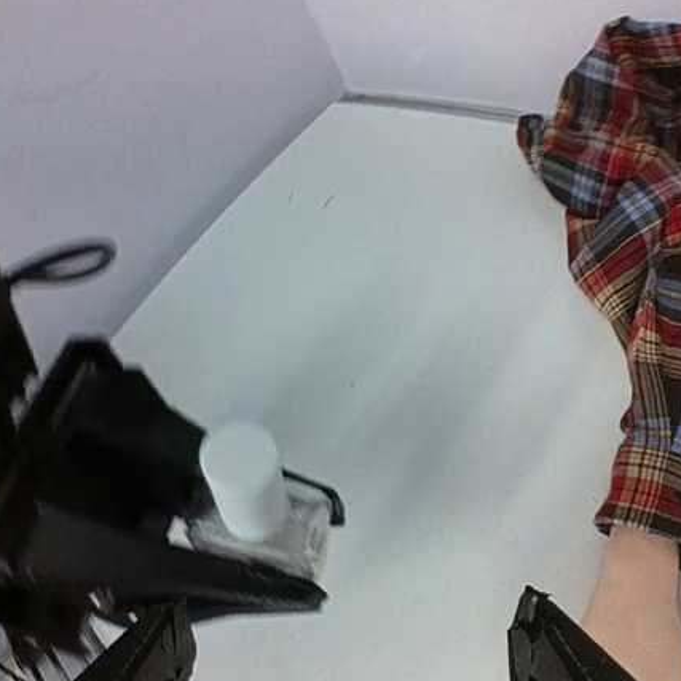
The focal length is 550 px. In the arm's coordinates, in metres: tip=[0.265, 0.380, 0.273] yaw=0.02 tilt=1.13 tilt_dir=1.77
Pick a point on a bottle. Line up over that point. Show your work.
Bottle: at (267, 520)
Going straight down, the gripper lands at: (508, 668)
Gap right in the picture ≈ -0.027 m
Gap up in the picture ≈ 0.028 m
Picture right, in the arm's axes = (cos(yaw), sin(yaw)) = (cos(0.02), sin(0.02)) = (1.000, 0.020)
Picture up, in the arm's axes = (-sin(yaw), cos(yaw)) = (-0.020, 1.000)
Move = gap right · picture right + gap up · picture up = -0.027 · (1.000, 0.020) + 0.028 · (-0.020, 1.000) = (-0.028, 0.027) m
Goal = tip + move = (0.265, 0.380) + (-0.028, 0.027) = (0.237, 0.407) m
Distance to move = √((-0.028)² + 0.027²) = 0.039 m
Lined up to begin with (within 0.02 m)? 0.039 ≥ 0.02, so no
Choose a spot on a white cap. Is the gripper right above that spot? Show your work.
White cap: at (240, 456)
Going straight down, the gripper lands at: (508, 668)
Gap right in the picture ≈ -0.026 m
Gap up in the picture ≈ 0.037 m
Picture right, in the arm's axes = (cos(yaw), sin(yaw)) = (cos(0.02), sin(0.02)) = (1.000, 0.020)
Picture up, in the arm's axes = (-sin(yaw), cos(yaw)) = (-0.020, 1.000)
Move = gap right · picture right + gap up · picture up = -0.026 · (1.000, 0.020) + 0.037 · (-0.020, 1.000) = (-0.027, 0.036) m
Goal = tip + move = (0.265, 0.380) + (-0.027, 0.036) = (0.238, 0.416) m
Distance to move = √((-0.027)² + 0.036²) = 0.045 m
Lined up (within 0.02 m)? 0.045 ≥ 0.02, so no
